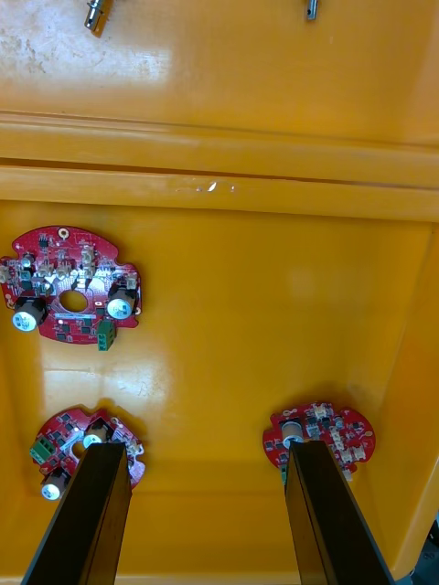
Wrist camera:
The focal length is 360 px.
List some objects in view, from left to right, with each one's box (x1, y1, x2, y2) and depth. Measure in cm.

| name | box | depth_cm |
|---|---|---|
| red circuit board | [0, 226, 142, 345] | 22.6 |
| yellow plastic bin | [0, 0, 439, 584] | 16.3 |
| small metal cylinder | [12, 298, 46, 332] | 22.7 |
| red circuit board | [36, 409, 145, 488] | 28.5 |
| small metal cylinder | [41, 469, 70, 501] | 28.5 |
| small metal cylinder | [107, 287, 135, 320] | 22.4 |
| red circuit board | [262, 402, 376, 475] | 28.9 |
| small metal cylinder | [282, 421, 304, 449] | 28.1 |

